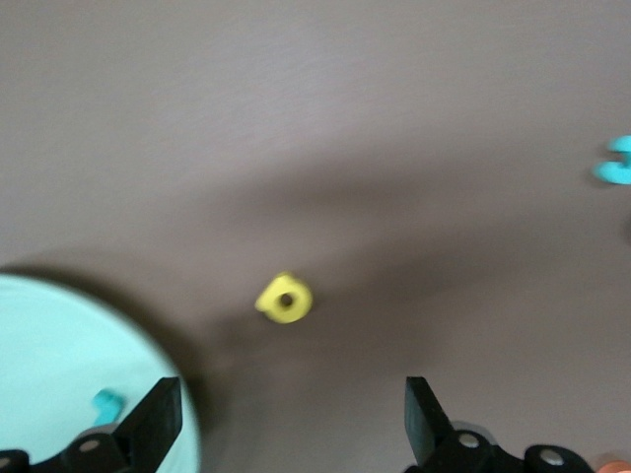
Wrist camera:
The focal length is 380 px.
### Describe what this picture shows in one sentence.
A robot gripper's black fingers hang over a plain grey-brown surface with a small yellow piece with a hole in it, a pale turquoise round plate holding a blue piece, and another blue piece at the right edge.

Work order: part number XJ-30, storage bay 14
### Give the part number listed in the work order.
The part number is XJ-30.

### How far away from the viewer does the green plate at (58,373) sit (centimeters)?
22.0 cm.

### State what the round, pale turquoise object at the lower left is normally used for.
It looks like a plate, which is normally used for holding or serving food.

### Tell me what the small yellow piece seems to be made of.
It seems to be made of plastic or a similar material.

